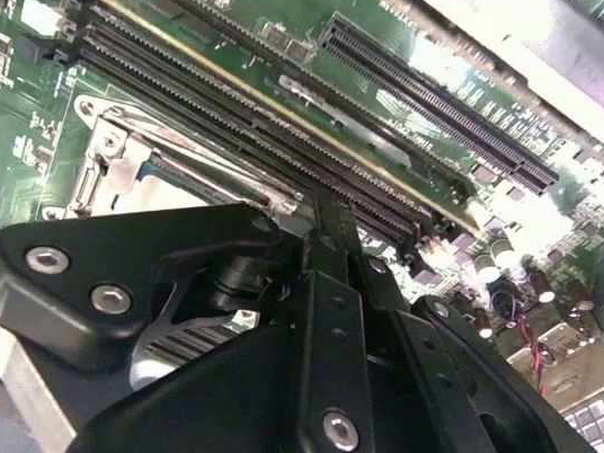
Looking through the camera, point (142, 272) is about 7.9 cm away.
The camera sees point (16, 205) at a depth of 18.8 cm.
From point (223, 172) to point (376, 218) it is 6.1 cm.
From the viewpoint of this photo, point (376, 218) is 17.2 cm away.
Comparing how far point (78, 230) and point (112, 101) are from the camera, the farther is point (112, 101).
In this image, the depth of point (234, 54) is roughly 14.3 cm.
Point (223, 172) has a depth from the camera of 16.7 cm.
A straight line from point (78, 230) to point (16, 205) would be 13.6 cm long.
